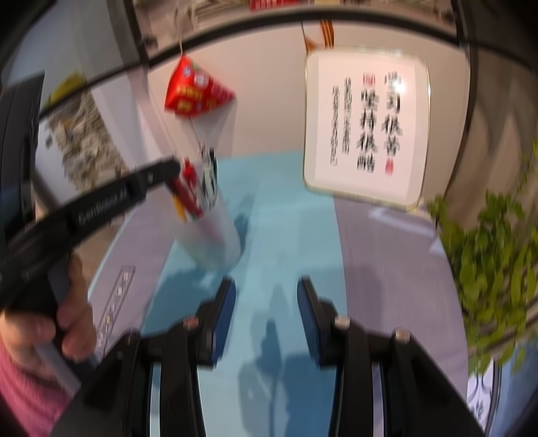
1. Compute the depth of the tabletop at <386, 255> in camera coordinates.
22.5 cm.
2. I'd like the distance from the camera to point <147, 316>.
23.0 cm.
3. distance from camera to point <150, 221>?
36.7 cm.
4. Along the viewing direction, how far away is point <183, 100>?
41.8 cm.
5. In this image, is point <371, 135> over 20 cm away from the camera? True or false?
True.
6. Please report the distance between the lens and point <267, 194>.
34.5 cm.
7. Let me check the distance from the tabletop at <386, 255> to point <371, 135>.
17.0 cm.
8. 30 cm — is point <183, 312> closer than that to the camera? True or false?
True.
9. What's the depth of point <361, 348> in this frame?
6.0 cm.
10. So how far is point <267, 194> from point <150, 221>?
24.0 cm.
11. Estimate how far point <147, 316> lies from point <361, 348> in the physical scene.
27.0 cm.
